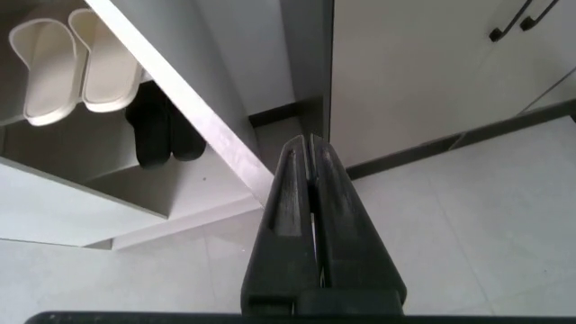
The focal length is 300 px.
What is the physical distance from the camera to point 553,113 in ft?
3.07

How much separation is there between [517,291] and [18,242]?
1.63m

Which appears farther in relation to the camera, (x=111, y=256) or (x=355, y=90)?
(x=111, y=256)

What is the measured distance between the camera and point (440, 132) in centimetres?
77.6

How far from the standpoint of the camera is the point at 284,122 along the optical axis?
1089 millimetres

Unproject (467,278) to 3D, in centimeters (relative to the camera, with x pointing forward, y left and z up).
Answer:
(85.4, -53.9, -34.5)

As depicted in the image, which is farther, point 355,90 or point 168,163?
point 168,163

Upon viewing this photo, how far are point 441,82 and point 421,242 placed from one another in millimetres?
557

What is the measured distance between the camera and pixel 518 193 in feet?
2.99

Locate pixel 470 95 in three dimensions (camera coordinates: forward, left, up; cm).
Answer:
(62.0, -39.6, 13.9)

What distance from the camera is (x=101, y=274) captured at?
976 millimetres

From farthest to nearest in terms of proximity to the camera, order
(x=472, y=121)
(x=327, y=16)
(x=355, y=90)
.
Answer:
(x=472, y=121)
(x=355, y=90)
(x=327, y=16)

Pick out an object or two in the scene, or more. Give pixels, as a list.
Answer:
- open door (194, 113)

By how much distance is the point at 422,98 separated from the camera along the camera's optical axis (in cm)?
56.5

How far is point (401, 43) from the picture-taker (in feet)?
1.31

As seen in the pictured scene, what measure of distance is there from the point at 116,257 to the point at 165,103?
63.6cm

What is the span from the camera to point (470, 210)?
912mm

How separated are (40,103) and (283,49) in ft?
1.77
